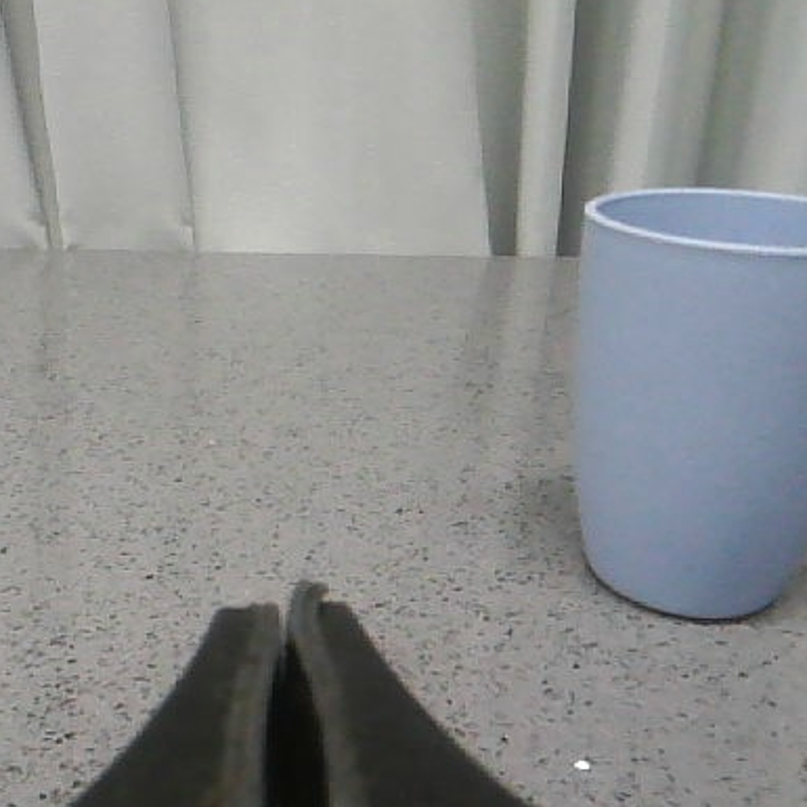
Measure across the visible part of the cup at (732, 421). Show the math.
Actual size ~ 12.0 cm
Edges: (713, 617), (755, 194)
Size in the image = sqrt((755 - 713)**2 + (617 - 194)**2) = 425 px
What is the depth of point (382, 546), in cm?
32.0
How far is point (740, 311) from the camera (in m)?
0.23
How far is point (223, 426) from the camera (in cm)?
40.7
